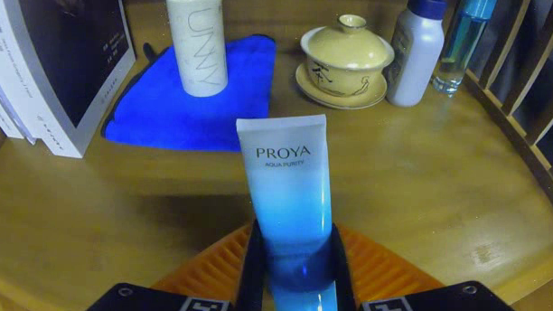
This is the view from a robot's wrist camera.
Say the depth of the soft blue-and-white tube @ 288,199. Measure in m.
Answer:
0.123 m
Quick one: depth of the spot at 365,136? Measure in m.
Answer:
0.240 m
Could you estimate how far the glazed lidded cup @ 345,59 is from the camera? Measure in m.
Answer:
0.212 m
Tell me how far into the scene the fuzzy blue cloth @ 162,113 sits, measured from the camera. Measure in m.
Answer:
0.222 m
